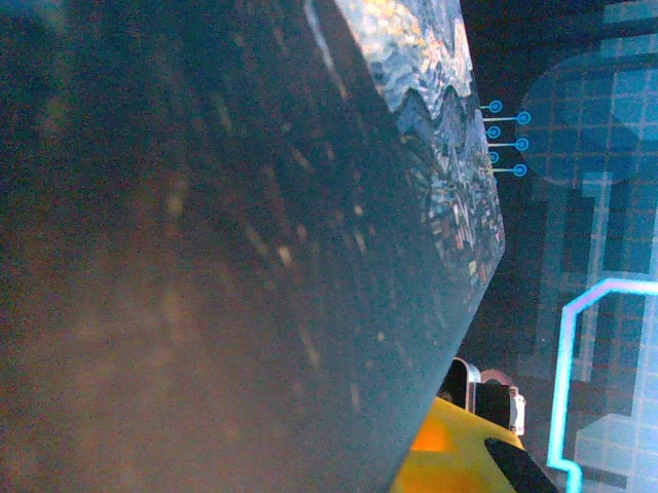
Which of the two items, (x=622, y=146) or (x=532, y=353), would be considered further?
(x=532, y=353)

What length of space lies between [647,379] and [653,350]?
0.041 meters

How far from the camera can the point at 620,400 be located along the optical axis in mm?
555

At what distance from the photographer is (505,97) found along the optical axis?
577 millimetres

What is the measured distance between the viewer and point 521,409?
0.668ft

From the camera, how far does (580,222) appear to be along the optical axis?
554mm

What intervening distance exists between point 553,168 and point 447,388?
479 mm

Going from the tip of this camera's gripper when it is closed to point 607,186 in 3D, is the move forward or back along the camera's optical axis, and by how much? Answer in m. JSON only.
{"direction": "forward", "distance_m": 0.444}

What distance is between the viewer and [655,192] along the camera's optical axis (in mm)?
516

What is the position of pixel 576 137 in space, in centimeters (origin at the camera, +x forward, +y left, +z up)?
(54.6, -34.1, 15.0)

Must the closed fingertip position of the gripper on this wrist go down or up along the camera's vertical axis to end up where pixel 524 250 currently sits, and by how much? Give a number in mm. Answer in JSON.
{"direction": "up", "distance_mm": 28}

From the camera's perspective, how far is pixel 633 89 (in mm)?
515

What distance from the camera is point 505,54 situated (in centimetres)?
57.1

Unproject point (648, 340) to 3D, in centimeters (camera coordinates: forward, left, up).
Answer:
(53.5, -43.1, -12.8)

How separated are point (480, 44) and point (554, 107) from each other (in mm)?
141

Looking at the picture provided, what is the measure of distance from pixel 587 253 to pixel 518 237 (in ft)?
0.298

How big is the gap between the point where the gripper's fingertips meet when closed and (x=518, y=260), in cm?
57.2

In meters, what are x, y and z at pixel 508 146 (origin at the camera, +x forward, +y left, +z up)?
(0.582, -0.262, 0.146)

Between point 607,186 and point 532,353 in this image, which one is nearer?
point 607,186

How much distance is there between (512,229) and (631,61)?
0.849ft

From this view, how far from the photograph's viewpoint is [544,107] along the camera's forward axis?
55.8cm

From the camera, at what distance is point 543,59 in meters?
0.553

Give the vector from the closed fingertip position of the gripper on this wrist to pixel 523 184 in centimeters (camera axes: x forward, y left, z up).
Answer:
(48.5, -28.2, 12.4)

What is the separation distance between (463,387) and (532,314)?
0.460m
